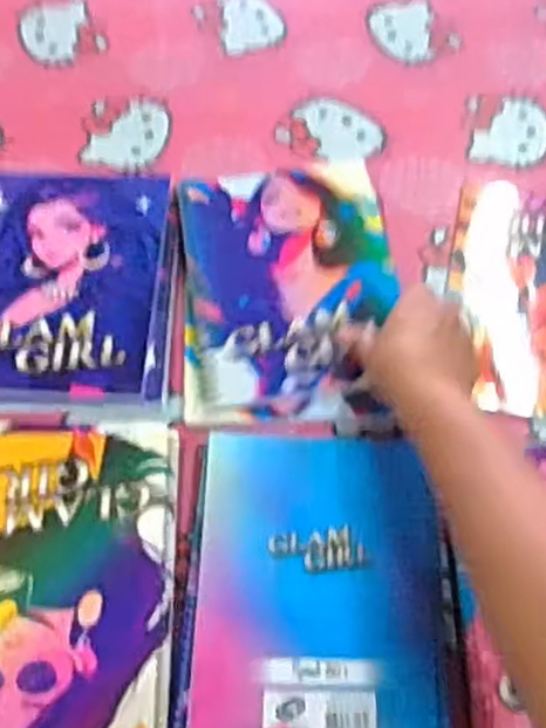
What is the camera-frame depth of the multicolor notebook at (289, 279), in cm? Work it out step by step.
Edges: (289, 170), (289, 421)
Physical size across the view ≈ 18.3 cm
Size in pixels = 421 - 170 = 251 px
Focal length ≈ 870 px
Distance = focal length · physical size / size in pixels = 870 · 18.3 / 251 = 63.4 cm
